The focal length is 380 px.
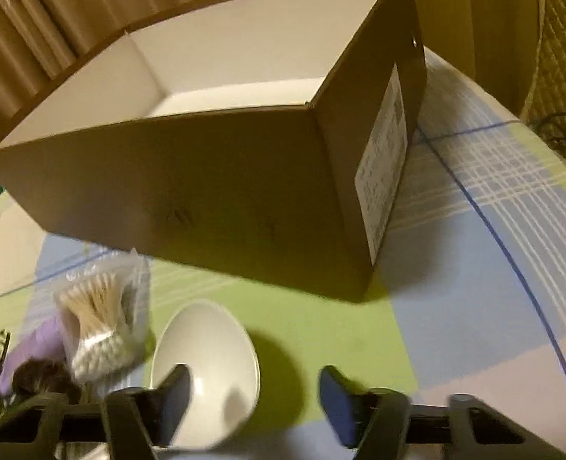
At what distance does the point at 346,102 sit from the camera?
0.447 feet

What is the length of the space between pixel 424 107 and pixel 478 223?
0.136 meters

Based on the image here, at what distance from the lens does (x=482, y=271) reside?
18.6cm

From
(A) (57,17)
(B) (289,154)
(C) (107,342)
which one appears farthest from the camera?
(A) (57,17)

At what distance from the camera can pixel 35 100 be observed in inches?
12.57

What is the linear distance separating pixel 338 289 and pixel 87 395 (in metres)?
0.166

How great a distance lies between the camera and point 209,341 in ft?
0.518

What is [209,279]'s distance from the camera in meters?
0.239

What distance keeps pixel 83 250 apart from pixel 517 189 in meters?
0.345

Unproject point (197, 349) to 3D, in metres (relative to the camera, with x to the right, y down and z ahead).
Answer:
(-0.038, 0.053, 0.160)

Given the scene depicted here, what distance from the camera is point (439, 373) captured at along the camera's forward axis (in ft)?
0.515

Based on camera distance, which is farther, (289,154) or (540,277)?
(540,277)

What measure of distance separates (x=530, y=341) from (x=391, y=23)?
18.5 centimetres

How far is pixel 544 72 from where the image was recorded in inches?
23.74

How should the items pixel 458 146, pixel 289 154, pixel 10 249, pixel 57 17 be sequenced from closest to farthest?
pixel 289 154 < pixel 458 146 < pixel 10 249 < pixel 57 17

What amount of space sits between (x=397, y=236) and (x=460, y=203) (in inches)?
1.95

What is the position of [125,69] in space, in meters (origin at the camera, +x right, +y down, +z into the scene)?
(-0.187, -0.203, 0.412)

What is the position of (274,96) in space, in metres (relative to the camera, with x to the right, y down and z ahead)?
(-0.007, -0.136, 0.373)

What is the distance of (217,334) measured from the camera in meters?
0.156

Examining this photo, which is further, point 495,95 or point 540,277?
point 495,95

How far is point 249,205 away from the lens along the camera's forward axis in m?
0.166

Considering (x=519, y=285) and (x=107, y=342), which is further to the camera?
(x=107, y=342)

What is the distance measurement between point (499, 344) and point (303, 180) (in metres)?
0.121
